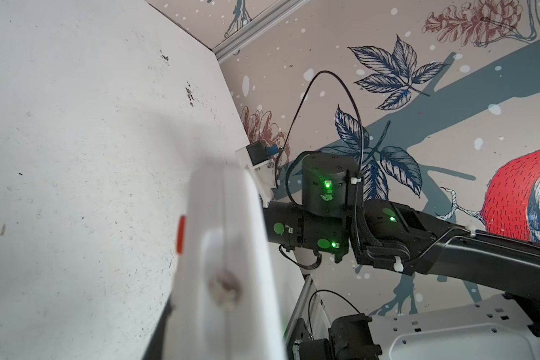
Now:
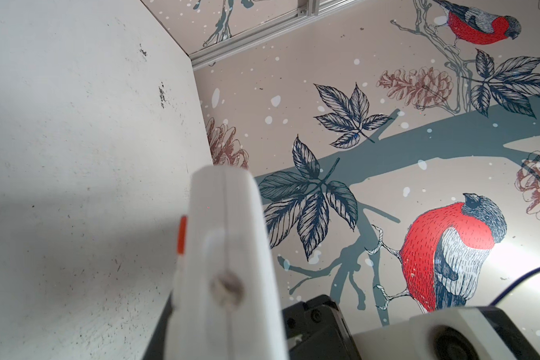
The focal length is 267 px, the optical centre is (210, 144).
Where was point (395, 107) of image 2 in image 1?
[449, 51]
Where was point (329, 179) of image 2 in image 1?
[381, 145]
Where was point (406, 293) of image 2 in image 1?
hidden
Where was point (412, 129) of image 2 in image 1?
[475, 71]
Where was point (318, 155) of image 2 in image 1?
[365, 122]
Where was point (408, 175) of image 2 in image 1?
[478, 125]
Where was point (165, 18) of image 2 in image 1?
[182, 18]
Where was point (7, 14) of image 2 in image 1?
[35, 53]
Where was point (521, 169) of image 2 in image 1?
out of view
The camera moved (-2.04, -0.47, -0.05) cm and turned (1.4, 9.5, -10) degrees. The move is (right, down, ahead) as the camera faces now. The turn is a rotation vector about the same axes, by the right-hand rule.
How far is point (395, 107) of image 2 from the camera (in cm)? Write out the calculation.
Same point in image 1: (449, 51)
Lens distortion: small
Corrected for the turn = (449, 51) rotated by (-1.4, -9.5, 10) degrees = (388, 103)
Shift in x = 388 - 395 = -7 px, too small to triangulate
Depth ~ 73.0 cm
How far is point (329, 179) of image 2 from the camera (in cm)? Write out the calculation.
Same point in image 1: (381, 145)
Lens distortion: small
Corrected for the turn = (381, 145) rotated by (-1.4, -9.5, 10) degrees = (321, 175)
Shift in x = 321 - 329 = -8 px, too small to triangulate
Depth ~ 76.3 cm
